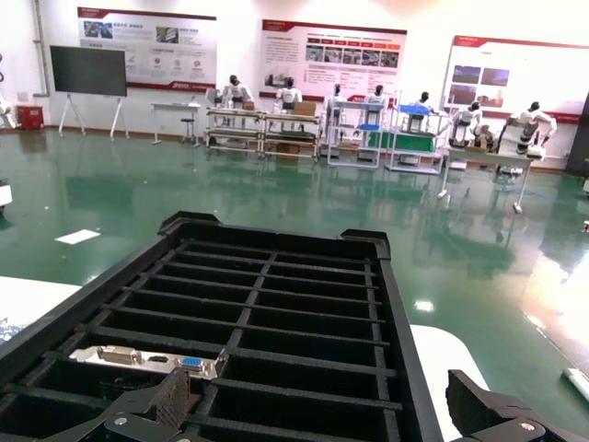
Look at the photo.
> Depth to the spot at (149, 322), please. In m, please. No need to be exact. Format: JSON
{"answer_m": 0.39}
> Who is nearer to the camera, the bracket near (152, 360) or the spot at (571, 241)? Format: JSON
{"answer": "bracket near (152, 360)"}
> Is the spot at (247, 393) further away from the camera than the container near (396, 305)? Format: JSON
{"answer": false}
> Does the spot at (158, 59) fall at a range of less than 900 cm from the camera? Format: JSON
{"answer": true}
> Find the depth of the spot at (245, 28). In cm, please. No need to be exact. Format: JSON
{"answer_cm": 595}
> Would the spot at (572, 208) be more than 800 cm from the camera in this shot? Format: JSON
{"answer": false}
